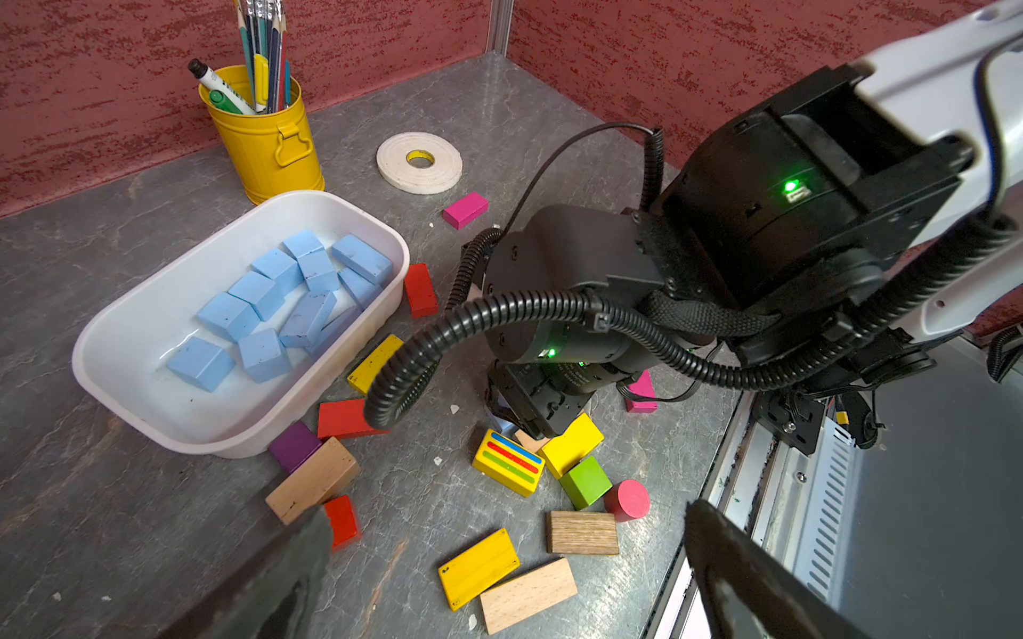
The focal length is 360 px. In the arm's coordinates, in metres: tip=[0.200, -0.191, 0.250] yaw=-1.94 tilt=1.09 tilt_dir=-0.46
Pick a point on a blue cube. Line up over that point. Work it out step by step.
Blue cube: pixel (200, 362)
Spot straight below the gripper: (456, 564)
Gap right in the picture ~ -0.228 m
Gap up in the picture ~ 0.133 m
Picture right, in the arm's axes = (cos(yaw), sin(yaw)) = (cos(-1.94), sin(-1.94)) = (-0.361, -0.933)
Picture up, in the arm's axes = (-sin(yaw), cos(yaw)) = (0.933, -0.361)
Move = gap right * picture right + gap up * picture up = -0.228 * (-0.361, -0.933) + 0.133 * (0.933, -0.361) = (0.206, 0.165) m
Target = tip + move = (0.200, -0.191) + (0.206, 0.165) = (0.406, -0.026) m
Distance to move = sqrt(0.206**2 + 0.165**2) = 0.264 m
Lined up before the move (within 0.02 m)? 0.264 >= 0.02, so no
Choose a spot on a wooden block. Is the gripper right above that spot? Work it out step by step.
Wooden block: pixel (545, 587)
Spot straight below the gripper: (456, 564)
Gap right in the picture ~ 0.071 m
Gap up in the picture ~ -0.014 m
Picture right, in the arm's axes = (cos(yaw), sin(yaw)) = (cos(-1.94), sin(-1.94)) = (-0.361, -0.933)
Picture up, in the arm's axes = (-sin(yaw), cos(yaw)) = (0.933, -0.361)
Move = gap right * picture right + gap up * picture up = 0.071 * (-0.361, -0.933) + (-0.014) * (0.933, -0.361) = (-0.039, -0.061) m
Target = tip + move = (0.200, -0.191) + (-0.039, -0.061) = (0.161, -0.252) m
Distance to move = sqrt((-0.039)**2 + (-0.061)**2) = 0.072 m
Lined up (within 0.02 m)? 0.072 >= 0.02, so no
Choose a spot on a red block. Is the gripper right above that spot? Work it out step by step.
Red block: pixel (421, 294)
Spot straight below the gripper: (456, 564)
Gap right in the picture ~ -0.058 m
Gap up in the picture ~ 0.239 m
Picture right, in the arm's axes = (cos(yaw), sin(yaw)) = (cos(-1.94), sin(-1.94)) = (-0.361, -0.933)
Picture up, in the arm's axes = (-sin(yaw), cos(yaw)) = (0.933, -0.361)
Move = gap right * picture right + gap up * picture up = -0.058 * (-0.361, -0.933) + 0.239 * (0.933, -0.361) = (0.244, -0.032) m
Target = tip + move = (0.200, -0.191) + (0.244, -0.032) = (0.444, -0.223) m
Distance to move = sqrt(0.244**2 + (-0.032)**2) = 0.246 m
Lined up (within 0.02 m)? 0.246 >= 0.02, so no
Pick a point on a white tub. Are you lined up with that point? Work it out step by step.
White tub: pixel (229, 422)
Spot straight below the gripper: (456, 564)
Gap right in the picture ~ -0.203 m
Gap up in the picture ~ 0.095 m
Picture right, in the arm's axes = (cos(yaw), sin(yaw)) = (cos(-1.94), sin(-1.94)) = (-0.361, -0.933)
Picture up, in the arm's axes = (-sin(yaw), cos(yaw)) = (0.933, -0.361)
Move = gap right * picture right + gap up * picture up = -0.203 * (-0.361, -0.933) + 0.095 * (0.933, -0.361) = (0.162, 0.155) m
Target = tip + move = (0.200, -0.191) + (0.162, 0.155) = (0.362, -0.036) m
Distance to move = sqrt(0.162**2 + 0.155**2) = 0.224 m
Lined up (within 0.02 m)? 0.224 >= 0.02, so no
